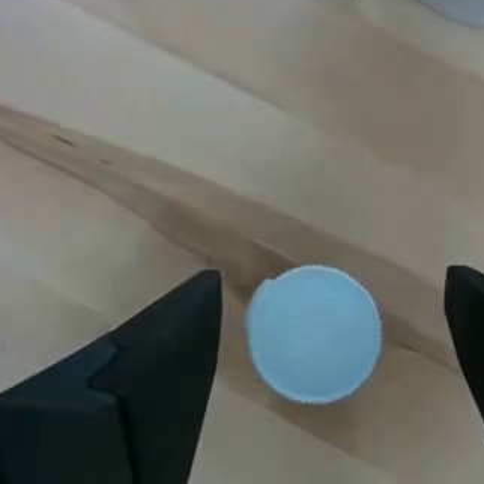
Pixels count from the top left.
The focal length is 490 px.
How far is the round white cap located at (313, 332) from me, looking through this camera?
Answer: 9.2 cm
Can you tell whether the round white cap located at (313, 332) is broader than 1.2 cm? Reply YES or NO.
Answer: YES
